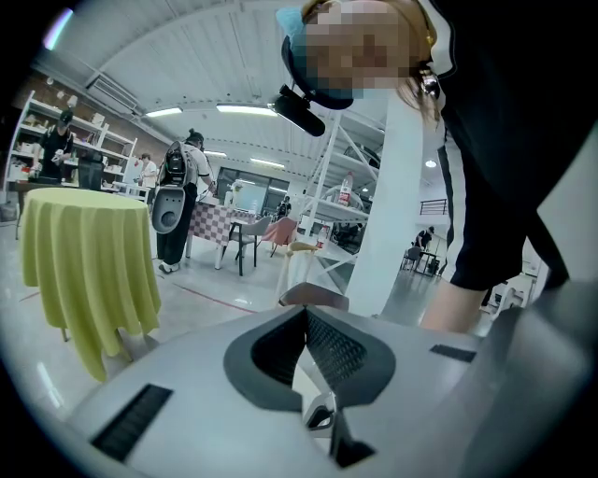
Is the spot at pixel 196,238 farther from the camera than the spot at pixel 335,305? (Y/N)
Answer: Y
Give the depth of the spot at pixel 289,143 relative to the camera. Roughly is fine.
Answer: Approx. 3.5 meters
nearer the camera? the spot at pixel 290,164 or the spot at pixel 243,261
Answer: The spot at pixel 243,261
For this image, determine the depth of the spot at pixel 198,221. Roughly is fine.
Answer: Approx. 1.5 meters
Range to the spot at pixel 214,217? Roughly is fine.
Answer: Approx. 1.5 meters
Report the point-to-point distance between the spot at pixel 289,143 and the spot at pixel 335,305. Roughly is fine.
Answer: Approx. 4.1 meters
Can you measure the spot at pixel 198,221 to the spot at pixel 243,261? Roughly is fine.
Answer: Approx. 0.9 meters
